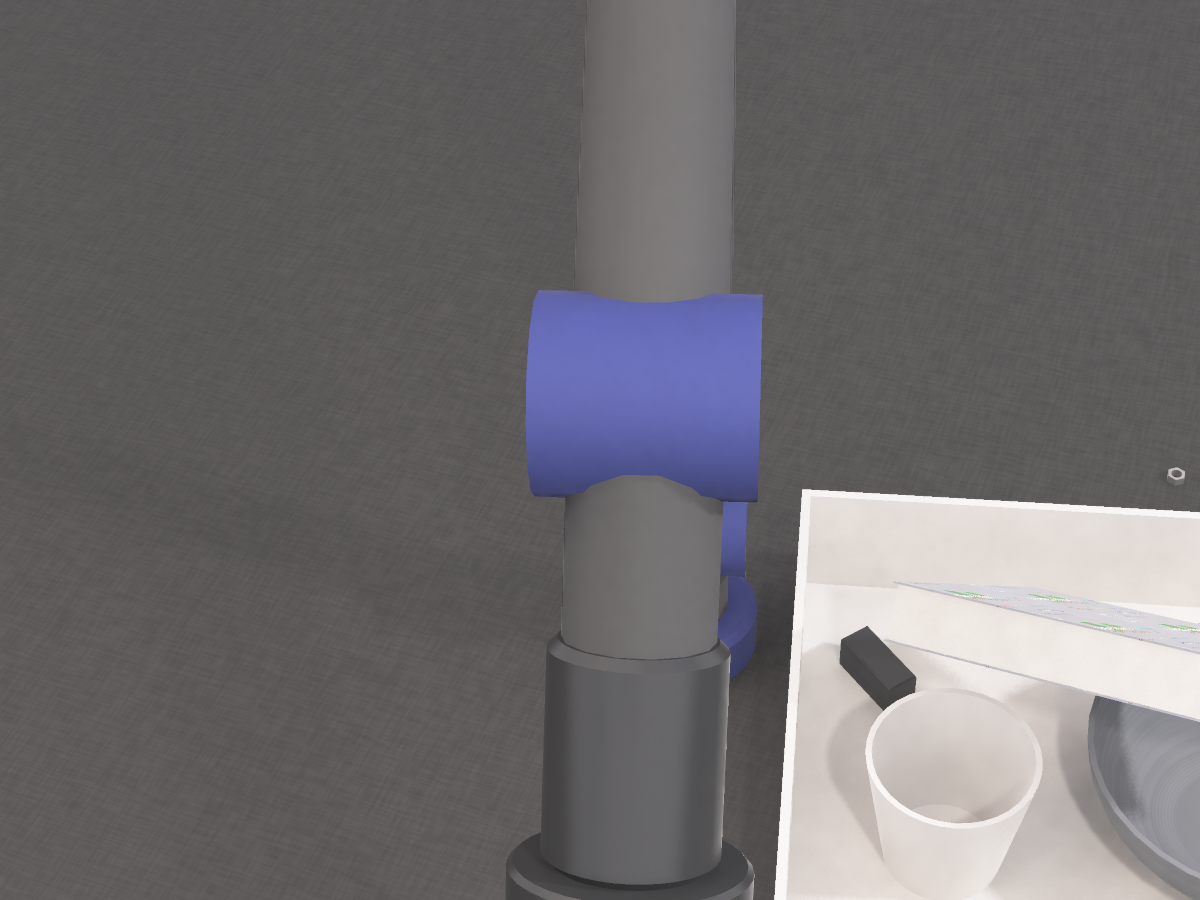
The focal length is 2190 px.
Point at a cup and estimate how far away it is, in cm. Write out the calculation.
Pixel: (950, 781)
Endpoints: (874, 807), (1040, 777)
Apparent size = sqrt((1040 - 874)**2 + (807 - 777)**2) = 169 px
Real size ~ 8.2 cm
Distance from the camera = focal length * real size / apparent size = 2190 * 8.2 / 169 = 106.3 cm
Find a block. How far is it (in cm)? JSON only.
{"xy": [876, 668], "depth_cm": 118.6}
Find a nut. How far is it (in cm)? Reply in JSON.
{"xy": [1176, 473], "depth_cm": 131.7}
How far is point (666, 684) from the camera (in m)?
0.60
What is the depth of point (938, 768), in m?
1.13
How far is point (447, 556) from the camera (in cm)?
129.1
